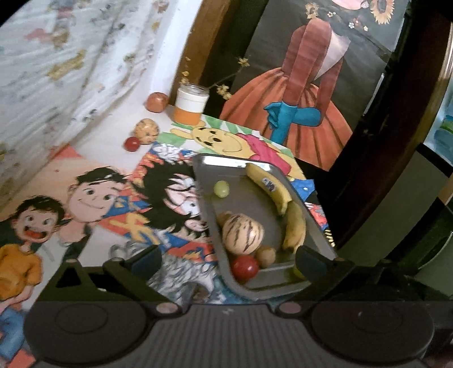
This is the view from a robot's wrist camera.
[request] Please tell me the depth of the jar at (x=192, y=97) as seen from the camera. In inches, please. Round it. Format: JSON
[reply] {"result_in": 19}
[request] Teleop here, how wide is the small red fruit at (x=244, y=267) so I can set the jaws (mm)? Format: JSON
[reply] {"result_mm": 31}
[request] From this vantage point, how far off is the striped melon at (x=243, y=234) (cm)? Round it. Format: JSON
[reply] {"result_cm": 24}
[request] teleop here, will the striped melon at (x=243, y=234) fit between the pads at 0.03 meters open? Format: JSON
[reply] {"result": false}
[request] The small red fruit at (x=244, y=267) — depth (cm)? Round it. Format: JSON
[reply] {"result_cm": 23}
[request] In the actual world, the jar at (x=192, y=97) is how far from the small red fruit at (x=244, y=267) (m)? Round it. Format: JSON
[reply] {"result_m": 0.44}
